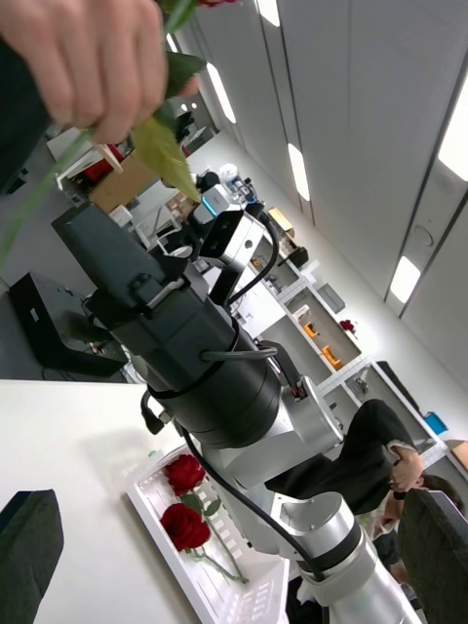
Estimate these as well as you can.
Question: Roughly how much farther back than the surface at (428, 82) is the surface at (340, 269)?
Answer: 3.23 meters

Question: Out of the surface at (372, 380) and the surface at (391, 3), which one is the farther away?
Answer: the surface at (372, 380)

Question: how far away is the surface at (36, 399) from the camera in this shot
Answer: 0.68 meters

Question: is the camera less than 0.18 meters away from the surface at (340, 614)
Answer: no

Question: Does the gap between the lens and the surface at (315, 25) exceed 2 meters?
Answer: yes

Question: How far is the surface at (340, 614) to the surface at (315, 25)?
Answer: 3.66 meters

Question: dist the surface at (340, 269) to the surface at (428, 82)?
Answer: 3.35 meters

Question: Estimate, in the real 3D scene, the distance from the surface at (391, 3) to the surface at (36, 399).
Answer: 2.86 meters

